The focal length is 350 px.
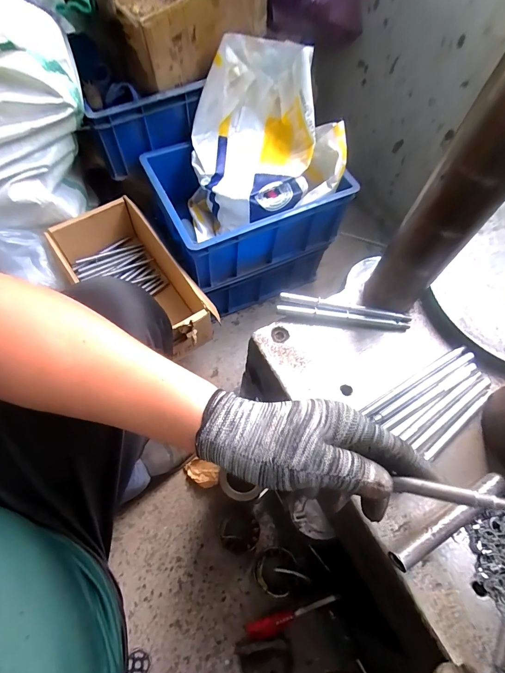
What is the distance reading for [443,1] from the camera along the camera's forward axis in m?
0.833

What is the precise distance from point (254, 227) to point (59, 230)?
0.432 m

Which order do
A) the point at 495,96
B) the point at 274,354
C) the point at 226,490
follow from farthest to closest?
1. the point at 226,490
2. the point at 274,354
3. the point at 495,96

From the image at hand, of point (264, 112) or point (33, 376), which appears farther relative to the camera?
point (264, 112)

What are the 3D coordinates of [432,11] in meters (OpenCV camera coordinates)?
(0.384, -0.686, 0.861)

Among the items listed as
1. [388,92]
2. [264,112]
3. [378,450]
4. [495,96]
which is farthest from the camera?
[388,92]

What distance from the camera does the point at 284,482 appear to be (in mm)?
218

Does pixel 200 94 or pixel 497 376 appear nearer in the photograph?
pixel 497 376

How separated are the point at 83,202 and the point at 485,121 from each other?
2.781 ft

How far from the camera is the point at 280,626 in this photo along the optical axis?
59.1 cm

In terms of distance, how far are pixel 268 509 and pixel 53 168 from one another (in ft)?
2.754

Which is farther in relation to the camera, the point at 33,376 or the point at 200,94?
the point at 200,94

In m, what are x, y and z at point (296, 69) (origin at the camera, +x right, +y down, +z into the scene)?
(0.084, -0.515, 0.763)

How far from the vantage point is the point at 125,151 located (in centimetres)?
78.0

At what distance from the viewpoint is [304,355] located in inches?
16.29

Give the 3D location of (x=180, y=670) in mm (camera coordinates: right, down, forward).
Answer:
(-135, 628, 564)

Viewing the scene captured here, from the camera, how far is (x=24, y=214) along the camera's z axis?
2.393 ft

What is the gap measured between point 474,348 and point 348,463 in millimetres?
287

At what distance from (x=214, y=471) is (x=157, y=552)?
0.200 m

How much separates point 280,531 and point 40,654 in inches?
21.84

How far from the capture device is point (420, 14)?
2.901 feet

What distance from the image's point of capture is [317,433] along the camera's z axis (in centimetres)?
22.6

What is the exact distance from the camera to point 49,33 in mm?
645
